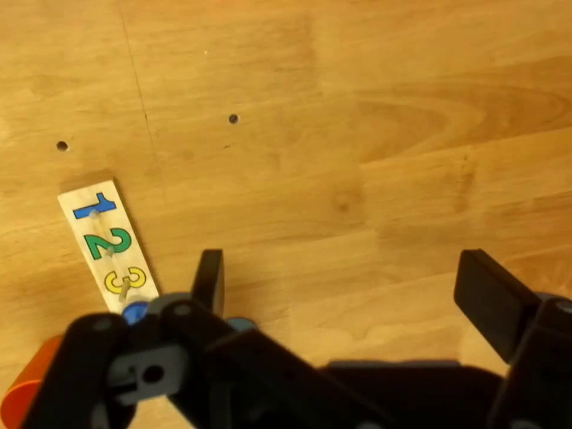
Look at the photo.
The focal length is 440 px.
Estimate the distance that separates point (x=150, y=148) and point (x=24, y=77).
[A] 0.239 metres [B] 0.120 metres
[B]
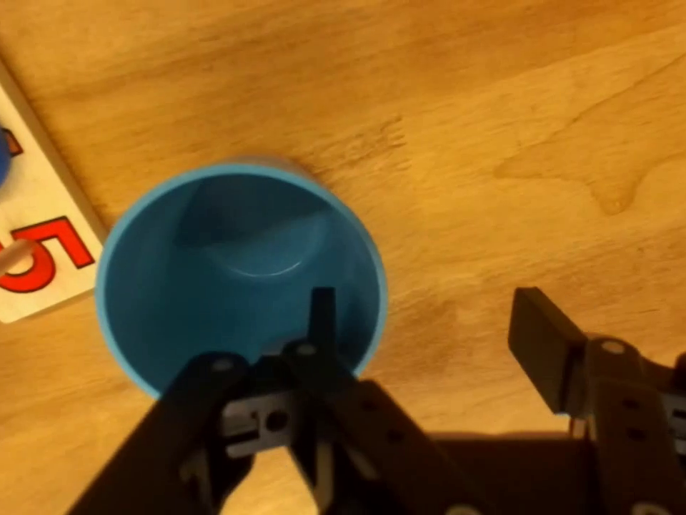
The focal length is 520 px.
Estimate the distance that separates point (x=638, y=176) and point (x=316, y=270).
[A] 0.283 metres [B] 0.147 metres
[B]
